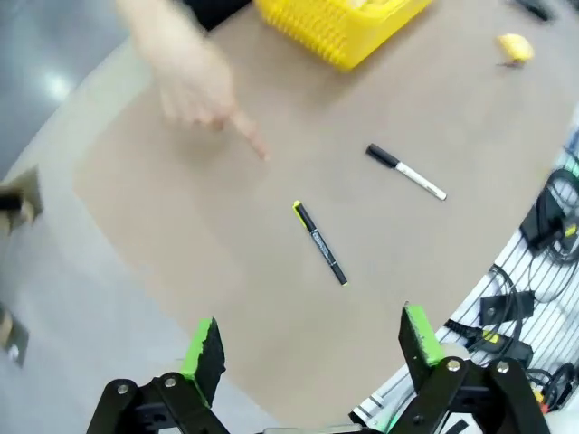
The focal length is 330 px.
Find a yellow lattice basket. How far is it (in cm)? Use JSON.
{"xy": [342, 32], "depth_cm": 36.9}
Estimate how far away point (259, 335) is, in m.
0.438
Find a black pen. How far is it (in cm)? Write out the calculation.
Location: (304, 217)
Opposite edges: (295, 202), (347, 284)
Apparent span = sqrt((347 - 295)^2 + (284 - 202)^2) = 97 px
True span: about 13.4 cm
Depth = focal length * true span / apparent span = 330 * 13.4 / 97 = 45.6 cm
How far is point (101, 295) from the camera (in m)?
1.305
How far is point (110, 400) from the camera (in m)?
0.081
